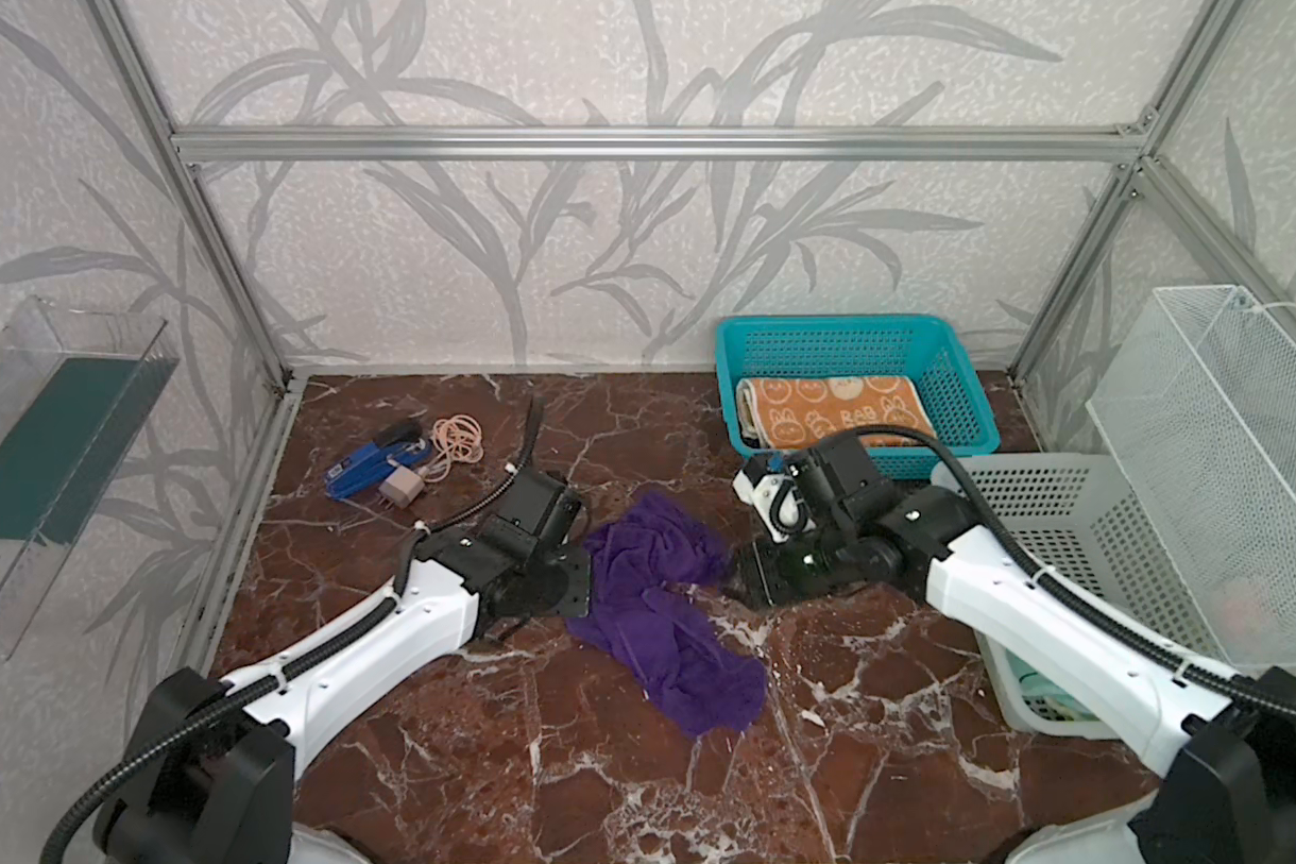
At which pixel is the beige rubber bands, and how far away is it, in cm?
(457, 438), 114.8 cm
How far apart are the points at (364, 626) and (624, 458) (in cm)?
65.3
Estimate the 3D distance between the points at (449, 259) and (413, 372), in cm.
22.2
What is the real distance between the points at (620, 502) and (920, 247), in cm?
56.6
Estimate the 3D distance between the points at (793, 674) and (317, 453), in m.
0.73
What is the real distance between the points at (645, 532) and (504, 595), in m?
0.42
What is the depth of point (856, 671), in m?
0.94
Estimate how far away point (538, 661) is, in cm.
94.4
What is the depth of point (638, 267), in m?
1.15
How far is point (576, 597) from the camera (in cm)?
77.6
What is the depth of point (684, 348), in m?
1.27
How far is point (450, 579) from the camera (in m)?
0.59
